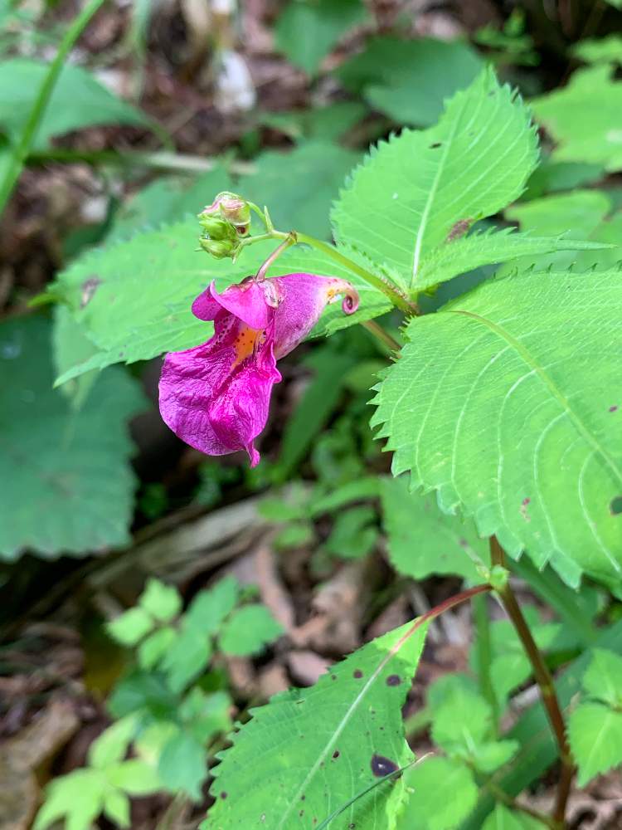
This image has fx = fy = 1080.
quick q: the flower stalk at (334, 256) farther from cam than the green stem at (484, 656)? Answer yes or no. no
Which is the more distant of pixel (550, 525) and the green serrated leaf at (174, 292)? green serrated leaf at (174, 292)
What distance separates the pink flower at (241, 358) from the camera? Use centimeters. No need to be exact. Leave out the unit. 20
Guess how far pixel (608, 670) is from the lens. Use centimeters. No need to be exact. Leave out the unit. 23
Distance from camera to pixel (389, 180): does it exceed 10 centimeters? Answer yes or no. yes
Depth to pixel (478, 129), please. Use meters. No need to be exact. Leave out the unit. 0.23
